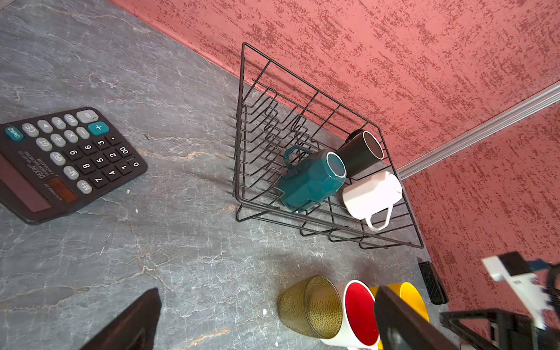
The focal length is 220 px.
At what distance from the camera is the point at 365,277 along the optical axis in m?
0.51

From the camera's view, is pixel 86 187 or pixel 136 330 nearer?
pixel 136 330

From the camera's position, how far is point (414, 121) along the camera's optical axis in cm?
74.7

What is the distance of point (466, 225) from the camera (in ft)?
2.46

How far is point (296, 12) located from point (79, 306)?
58.7 centimetres

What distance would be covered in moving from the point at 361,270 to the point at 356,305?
14.6cm

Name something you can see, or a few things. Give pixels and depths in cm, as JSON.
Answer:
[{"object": "black calculator", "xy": [51, 158], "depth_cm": 23.5}]

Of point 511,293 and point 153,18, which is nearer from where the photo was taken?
point 153,18

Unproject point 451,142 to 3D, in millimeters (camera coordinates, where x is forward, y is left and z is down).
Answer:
(834, -626, -113)

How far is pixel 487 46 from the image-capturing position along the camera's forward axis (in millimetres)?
561

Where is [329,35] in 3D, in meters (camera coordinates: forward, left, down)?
(0.519, -0.115, -0.306)

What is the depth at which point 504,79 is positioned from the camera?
63.9cm

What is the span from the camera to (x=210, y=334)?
27.6 cm

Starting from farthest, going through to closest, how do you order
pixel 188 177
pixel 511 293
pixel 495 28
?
pixel 511 293 → pixel 495 28 → pixel 188 177

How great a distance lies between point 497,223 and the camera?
2.274ft

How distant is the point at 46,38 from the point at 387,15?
2.090 feet

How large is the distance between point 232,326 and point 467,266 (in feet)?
2.56

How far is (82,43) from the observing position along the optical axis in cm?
34.8
